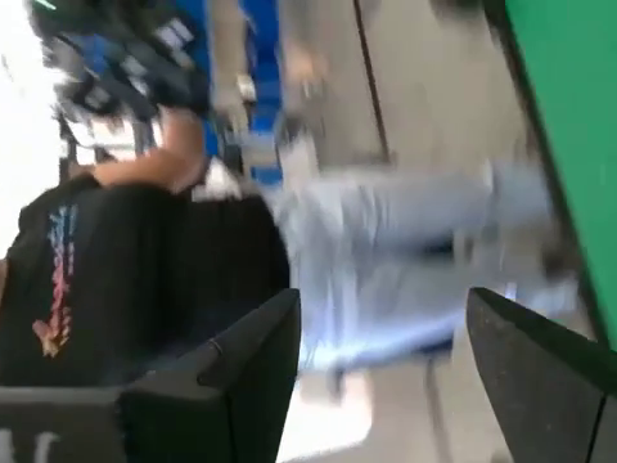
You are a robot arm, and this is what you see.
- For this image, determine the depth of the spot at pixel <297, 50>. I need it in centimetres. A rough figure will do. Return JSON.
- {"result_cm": 259}
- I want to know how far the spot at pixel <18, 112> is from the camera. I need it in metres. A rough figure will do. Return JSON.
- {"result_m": 2.75}
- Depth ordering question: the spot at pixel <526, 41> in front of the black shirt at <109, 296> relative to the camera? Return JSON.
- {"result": true}
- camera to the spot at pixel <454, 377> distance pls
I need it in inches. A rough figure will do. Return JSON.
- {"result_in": 58}
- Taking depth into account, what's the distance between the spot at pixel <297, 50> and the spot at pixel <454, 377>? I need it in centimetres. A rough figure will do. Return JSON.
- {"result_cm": 209}
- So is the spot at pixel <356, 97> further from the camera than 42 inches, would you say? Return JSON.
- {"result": true}
